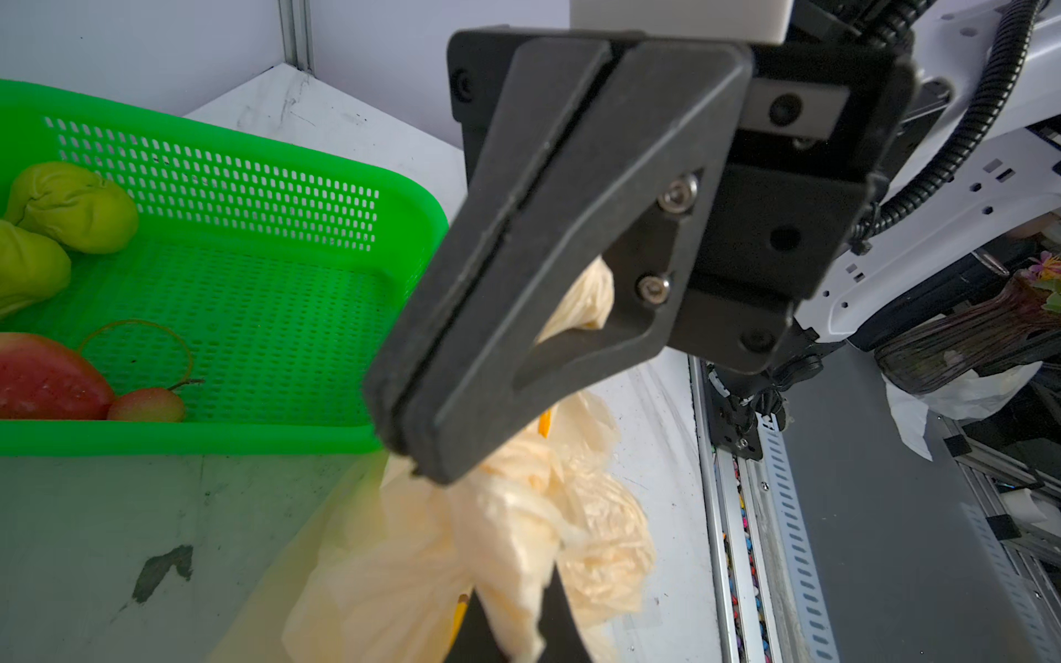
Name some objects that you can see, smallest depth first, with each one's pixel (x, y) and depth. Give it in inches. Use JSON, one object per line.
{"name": "red fruit", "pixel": [154, 404], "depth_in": 10.0}
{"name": "green plastic basket", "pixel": [283, 269], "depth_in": 15.0}

